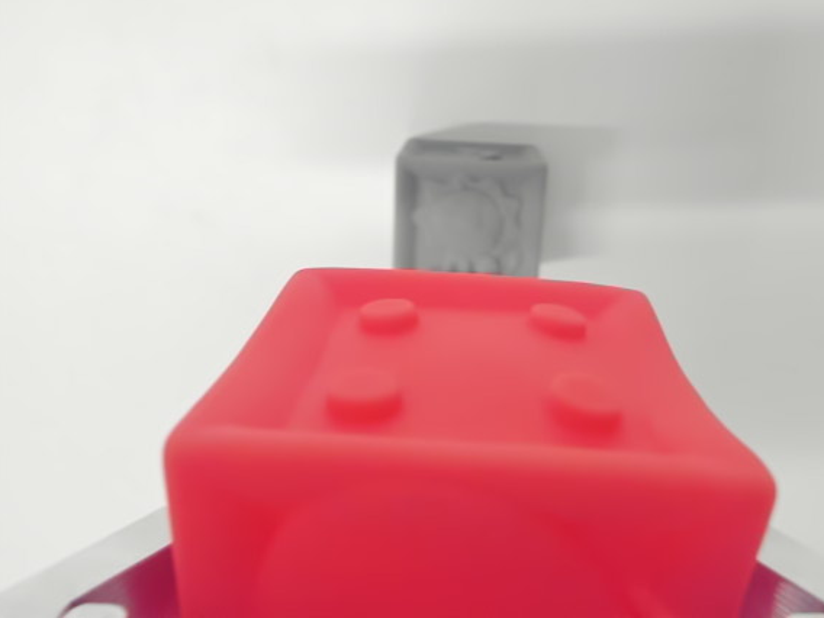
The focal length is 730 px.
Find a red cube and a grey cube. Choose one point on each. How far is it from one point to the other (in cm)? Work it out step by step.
Red cube: at (515, 418), depth ≈ 7.1 cm
Grey cube: at (467, 196), depth ≈ 26.6 cm
Difference in the image plane ≈ 4.2 cm
Depth difference = 26.6 - 7.1 = 19.5 cm
Straight-line distance = √(difference in the image plane² + depth difference²) = √(4.2² + 19.5²) = 19.9 cm
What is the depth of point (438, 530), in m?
0.07
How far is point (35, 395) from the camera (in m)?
0.34
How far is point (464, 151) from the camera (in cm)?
29.0
